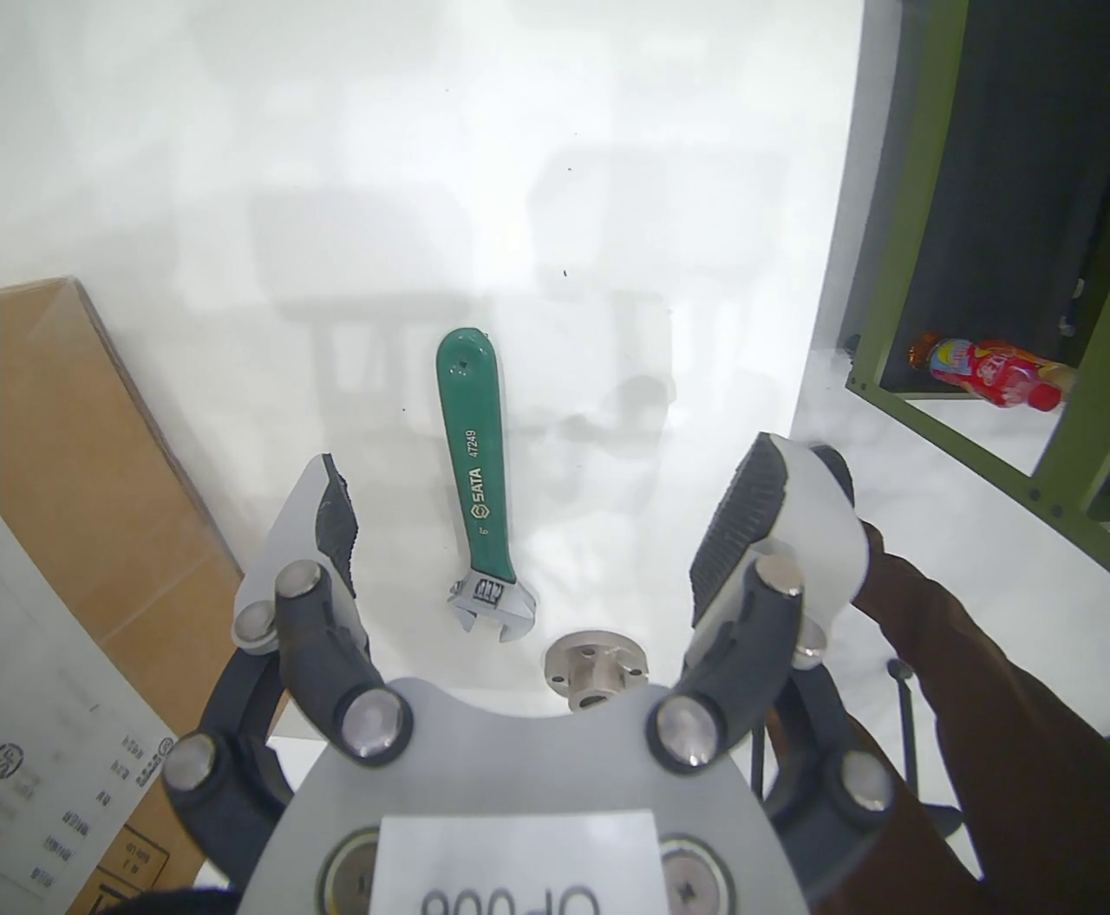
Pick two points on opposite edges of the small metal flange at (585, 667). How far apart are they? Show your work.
True size ≈ 5.5 cm
Opposite edges: (547, 684), (639, 645)
Size in the image = √((639 − 547)² + (684 − 645)²) = 100 px
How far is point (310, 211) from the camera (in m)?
0.12
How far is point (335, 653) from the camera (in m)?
0.07
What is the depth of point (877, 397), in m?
0.58
